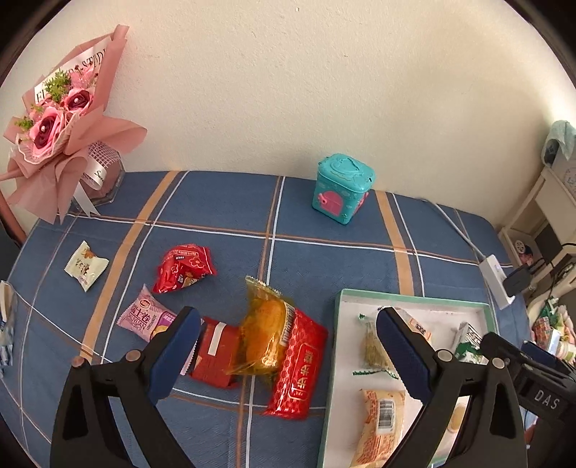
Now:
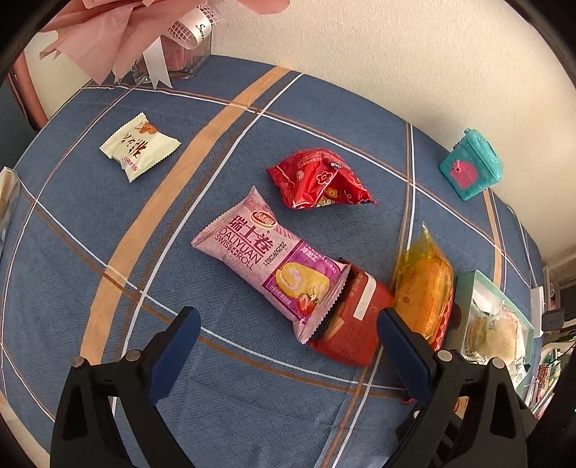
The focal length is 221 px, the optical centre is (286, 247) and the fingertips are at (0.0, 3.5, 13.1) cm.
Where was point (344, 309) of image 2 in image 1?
[201, 350]
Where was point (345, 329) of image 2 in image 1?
[203, 363]
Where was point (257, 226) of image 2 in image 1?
[142, 309]
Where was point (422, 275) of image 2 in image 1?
[252, 317]
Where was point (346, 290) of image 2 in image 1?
[201, 337]
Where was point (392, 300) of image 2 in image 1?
[235, 338]
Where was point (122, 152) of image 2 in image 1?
[77, 272]
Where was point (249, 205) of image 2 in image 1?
[139, 296]
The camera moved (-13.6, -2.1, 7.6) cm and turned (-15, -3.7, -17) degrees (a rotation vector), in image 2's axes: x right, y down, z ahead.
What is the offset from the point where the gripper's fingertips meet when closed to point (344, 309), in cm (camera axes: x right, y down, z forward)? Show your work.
Same point in image 1: (201, 350)
Lens distortion: too large to triangulate
Estimated depth ~ 14.9 cm
Right of the camera ~ 4.1 cm
Down from the camera ~ 4.4 cm
From the fingertips = (right, down, depth) - fingertips = (4.1, 4.4, 14.9) - (0.0, 3.5, 13.1) = (4.1, 0.9, 1.8) cm
Between the fingers? maybe
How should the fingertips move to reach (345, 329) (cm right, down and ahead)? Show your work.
Same point in image 1: (203, 363)
Lens distortion: too large to triangulate
Estimated depth ~ 14.4 cm
Right of the camera ~ 4.1 cm
Down from the camera ~ 5.7 cm
From the fingertips = (right, down, depth) - fingertips = (4.1, 5.7, 14.4) - (0.0, 3.5, 13.1) = (4.1, 2.2, 1.3) cm
Between the fingers? no
